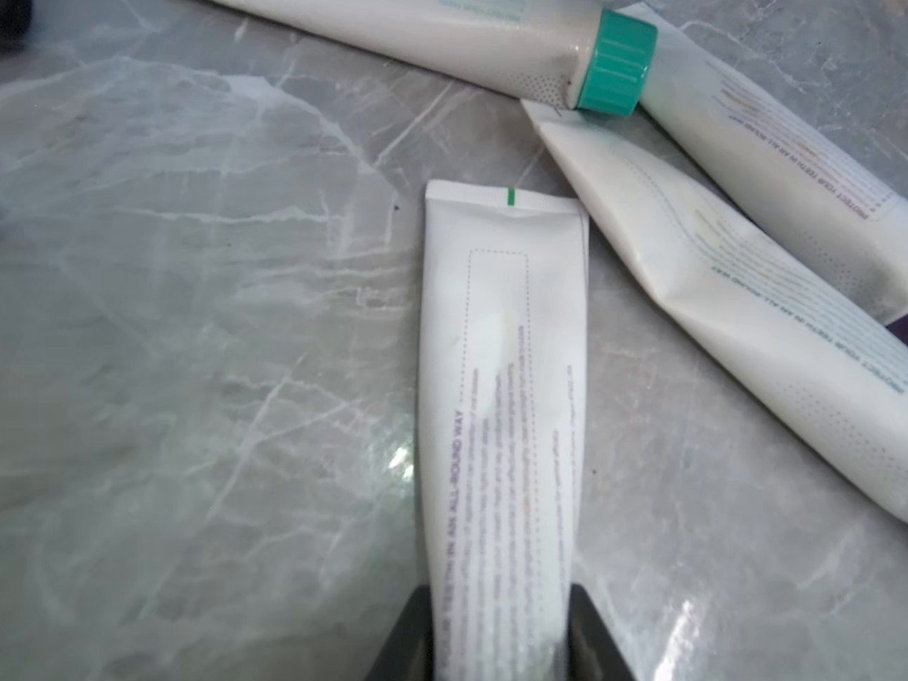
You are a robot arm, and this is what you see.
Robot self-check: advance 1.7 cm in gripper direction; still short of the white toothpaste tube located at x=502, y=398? Yep
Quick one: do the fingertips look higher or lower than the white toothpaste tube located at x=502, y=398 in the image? The fingertips are lower in the image.
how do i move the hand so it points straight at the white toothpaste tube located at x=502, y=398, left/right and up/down I'd say 0.0 cm to the right and 2.9 cm up.
